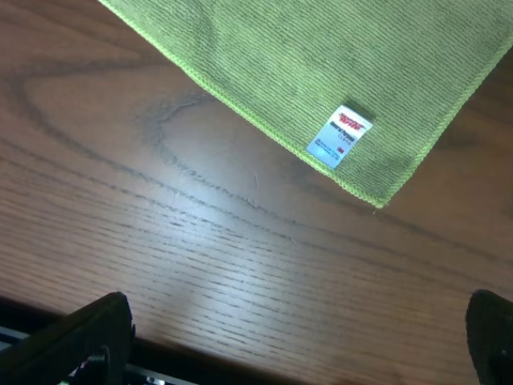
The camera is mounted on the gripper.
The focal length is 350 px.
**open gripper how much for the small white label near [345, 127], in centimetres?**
2.0 cm

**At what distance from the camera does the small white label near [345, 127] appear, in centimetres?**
Around 20.4 cm.

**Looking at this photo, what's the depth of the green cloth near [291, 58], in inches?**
It's roughly 7.9 in from the lens.

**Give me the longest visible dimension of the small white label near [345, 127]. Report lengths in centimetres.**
Around 3.4 cm, longest side.

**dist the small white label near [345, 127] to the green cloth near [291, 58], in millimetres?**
Around 51 mm.

